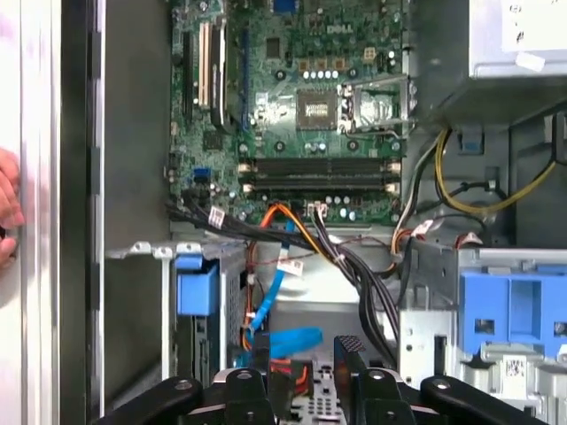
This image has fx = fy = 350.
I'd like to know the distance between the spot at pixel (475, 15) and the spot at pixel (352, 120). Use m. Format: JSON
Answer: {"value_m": 0.152}
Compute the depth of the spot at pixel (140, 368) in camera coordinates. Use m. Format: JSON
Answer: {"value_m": 0.303}
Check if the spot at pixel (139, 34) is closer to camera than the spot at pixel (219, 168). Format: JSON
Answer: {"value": true}
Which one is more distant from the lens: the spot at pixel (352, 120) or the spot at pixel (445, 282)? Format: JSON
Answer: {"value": "spot at pixel (352, 120)"}
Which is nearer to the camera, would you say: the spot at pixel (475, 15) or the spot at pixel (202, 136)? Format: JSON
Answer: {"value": "spot at pixel (475, 15)"}
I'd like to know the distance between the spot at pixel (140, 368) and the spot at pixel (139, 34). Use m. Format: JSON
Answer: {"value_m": 0.286}
